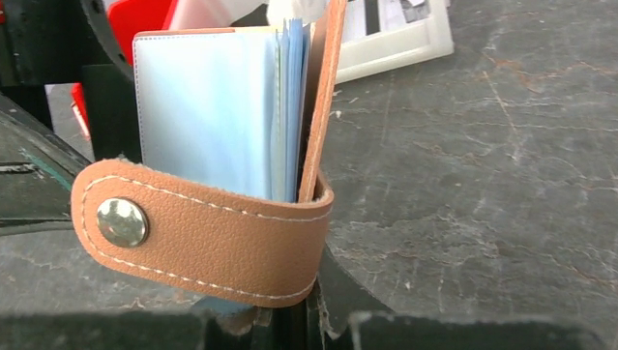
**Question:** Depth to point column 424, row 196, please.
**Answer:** 28.5 centimeters

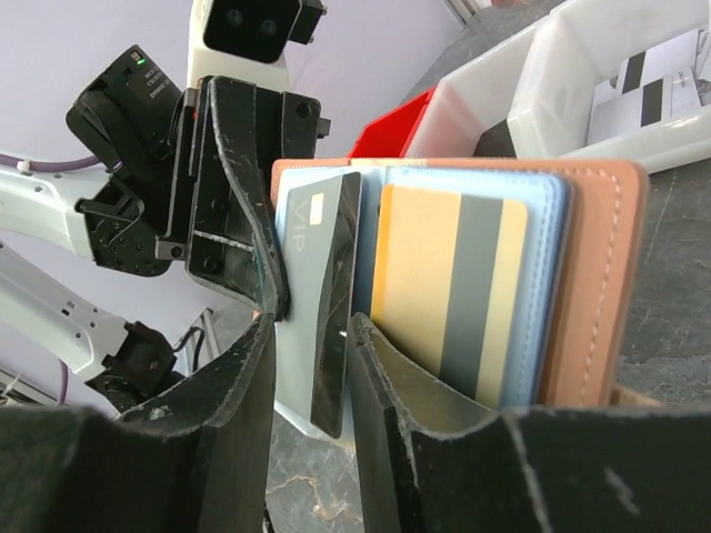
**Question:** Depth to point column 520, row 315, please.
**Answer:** 10.9 centimeters

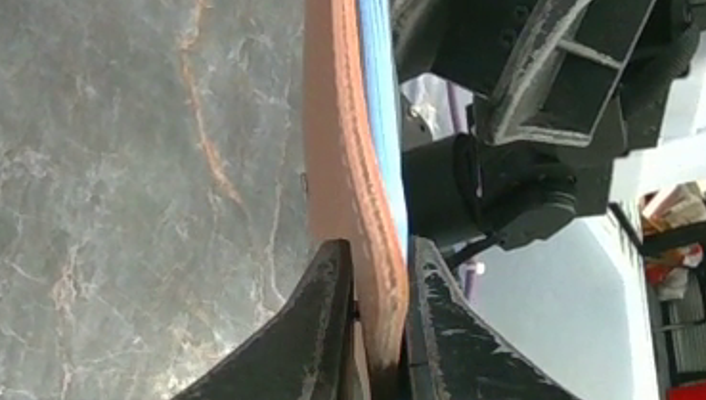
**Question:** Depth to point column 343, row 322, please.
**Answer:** 10.6 centimeters

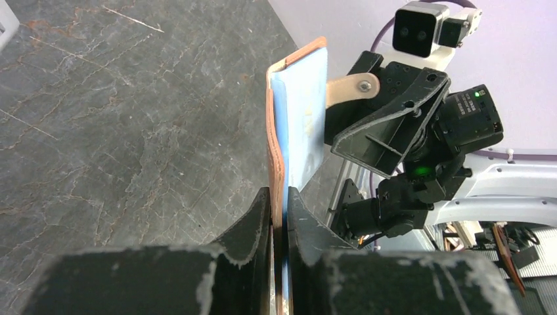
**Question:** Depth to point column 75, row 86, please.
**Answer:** 25.1 centimeters

